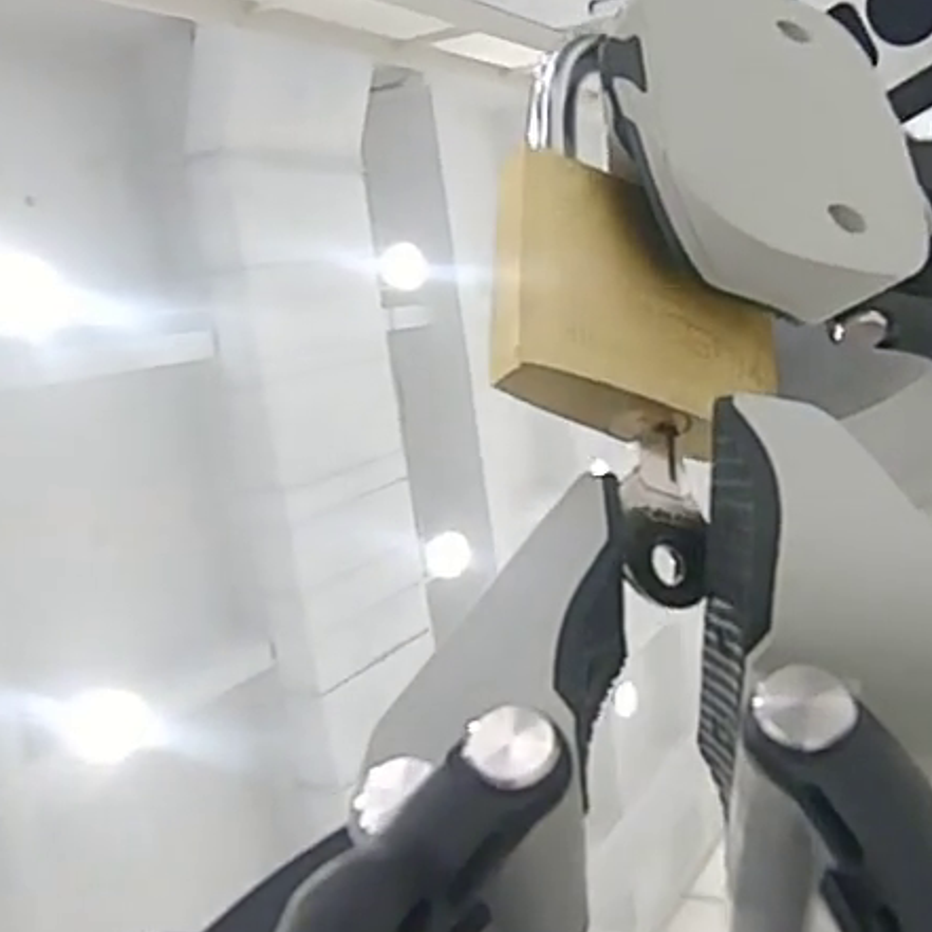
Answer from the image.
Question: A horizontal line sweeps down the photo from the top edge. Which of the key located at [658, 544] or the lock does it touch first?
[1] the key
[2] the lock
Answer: 2

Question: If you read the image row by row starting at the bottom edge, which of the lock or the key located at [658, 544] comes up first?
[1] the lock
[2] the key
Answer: 2

